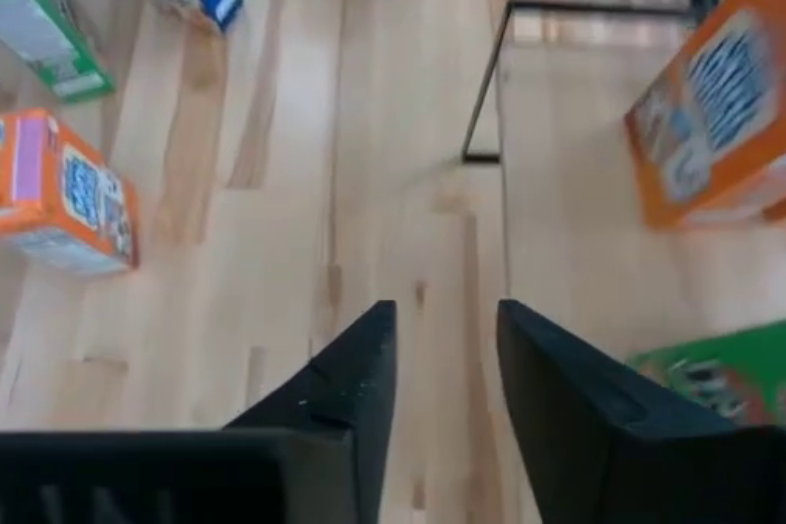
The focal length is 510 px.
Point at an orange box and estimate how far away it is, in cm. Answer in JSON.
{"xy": [52, 202], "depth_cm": 29.3}
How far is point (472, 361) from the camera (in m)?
0.385
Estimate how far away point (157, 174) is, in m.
0.419
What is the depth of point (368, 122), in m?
0.445
